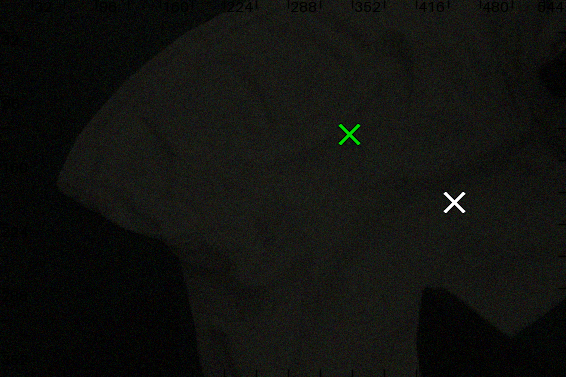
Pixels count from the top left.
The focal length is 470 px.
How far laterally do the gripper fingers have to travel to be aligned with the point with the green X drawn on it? right 4.1 cm
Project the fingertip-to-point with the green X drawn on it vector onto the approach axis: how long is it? 26.0 cm
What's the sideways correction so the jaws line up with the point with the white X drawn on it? right 12.3 cm
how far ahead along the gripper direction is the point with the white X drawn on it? 23.9 cm
